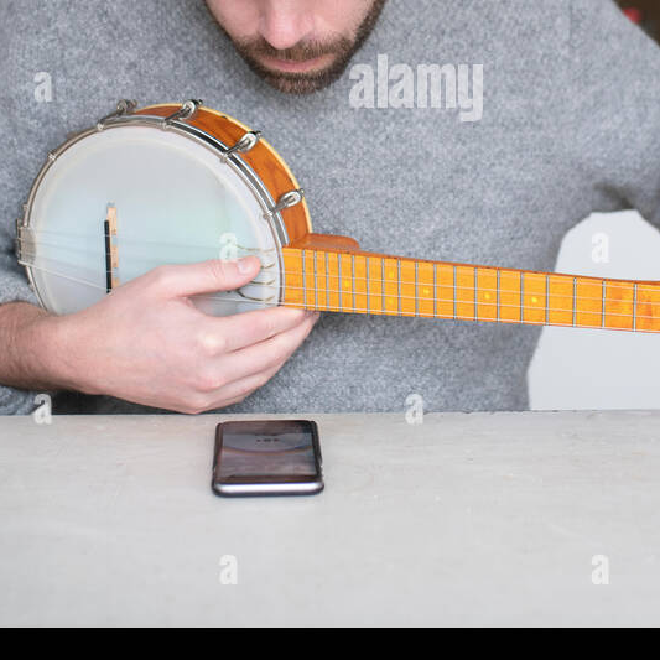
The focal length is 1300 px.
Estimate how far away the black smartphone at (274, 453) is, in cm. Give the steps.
Opposite edges: (212, 458), (321, 457)
Actual span across the view ≈ 7.3 cm
Span in pixels = √((321 - 212)² + (458 - 457)²) = 109 px
Distance from the camera = focal length × actual span / span in pixels = 1300 × 7.3 / 109 = 87.1 cm
